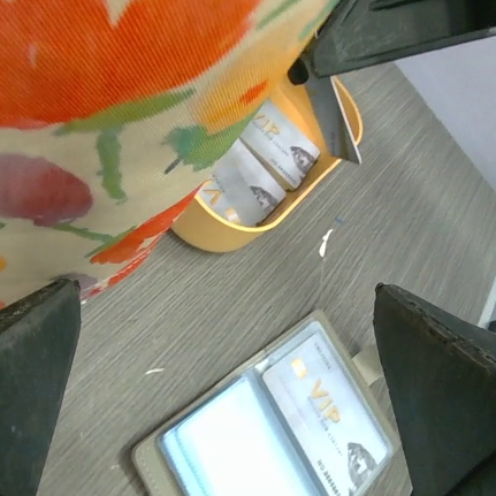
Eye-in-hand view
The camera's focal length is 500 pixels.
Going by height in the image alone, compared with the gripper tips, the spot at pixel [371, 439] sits lower.
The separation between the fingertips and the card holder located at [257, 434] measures 14.0 cm.
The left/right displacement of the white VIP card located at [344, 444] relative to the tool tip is 6.7 cm right.
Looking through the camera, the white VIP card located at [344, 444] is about 29.0 cm away.
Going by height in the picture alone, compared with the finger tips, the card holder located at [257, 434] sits lower.
